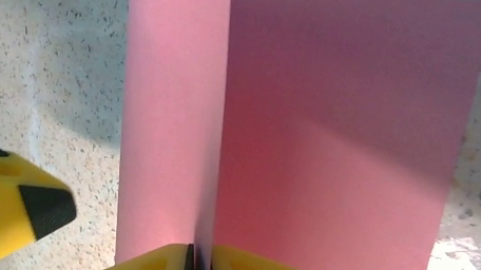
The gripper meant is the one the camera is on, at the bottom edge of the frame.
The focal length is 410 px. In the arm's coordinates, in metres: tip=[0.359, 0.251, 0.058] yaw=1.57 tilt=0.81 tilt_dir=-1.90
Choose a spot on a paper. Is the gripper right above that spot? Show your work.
Paper: at (348, 88)
Spot straight below the gripper: (280, 214)
Gap right in the image ~ 0.013 m
Gap up in the image ~ 0.036 m
Image right, in the arm's axes = (cos(yaw), sin(yaw)) = (cos(1.57), sin(1.57)) = (0.001, 1.000)
Image up, in the arm's axes = (-sin(yaw), cos(yaw)) = (-1.000, 0.001)
Move = gap right * image right + gap up * image up = 0.013 * (0.001, 1.000) + 0.036 * (-1.000, 0.001) = (-0.036, 0.013) m
Target = tip + move = (0.359, 0.251) + (-0.036, 0.013) = (0.323, 0.264) m
Length of the move = sqrt((-0.036)**2 + 0.013**2) = 0.038 m
Lined up (within 0.02 m)? 0.038 >= 0.02, so no
